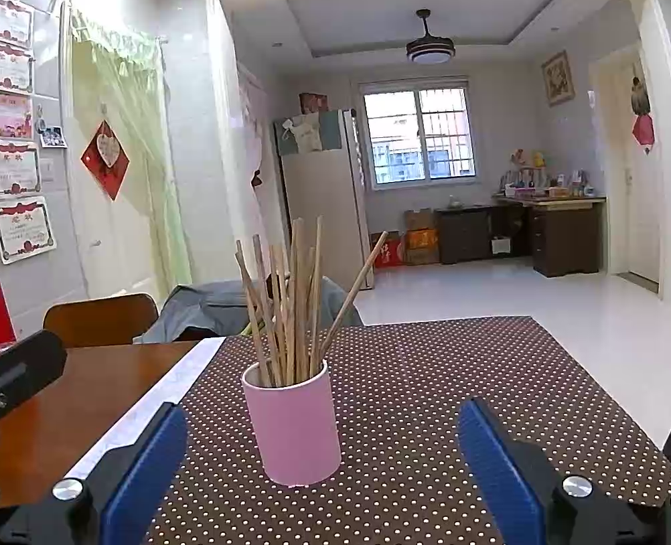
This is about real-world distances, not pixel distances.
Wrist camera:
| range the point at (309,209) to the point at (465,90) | 2.62 m |
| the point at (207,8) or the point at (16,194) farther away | the point at (207,8) |
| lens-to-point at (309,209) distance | 3.92 m |
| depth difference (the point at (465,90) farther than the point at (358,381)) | 4.08 m |
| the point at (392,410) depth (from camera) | 0.48 m |
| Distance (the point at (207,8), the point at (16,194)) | 1.81 m |
